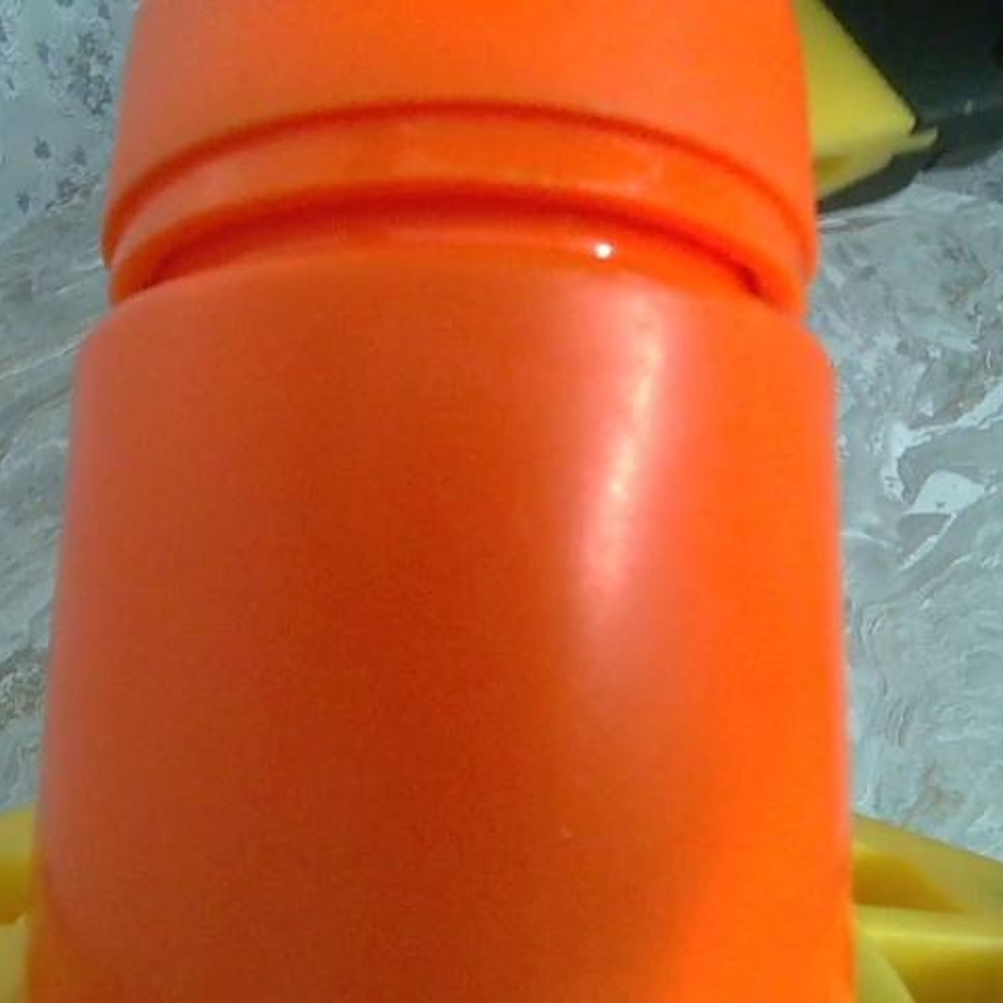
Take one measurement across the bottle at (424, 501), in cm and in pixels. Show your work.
Real size ≈ 5.4 cm
Edge pixels: (67, 501), (834, 501)
Size in the image = 834 − 67 = 767 px
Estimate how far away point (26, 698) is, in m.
0.309
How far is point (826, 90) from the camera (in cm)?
10.3
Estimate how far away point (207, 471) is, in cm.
5.0
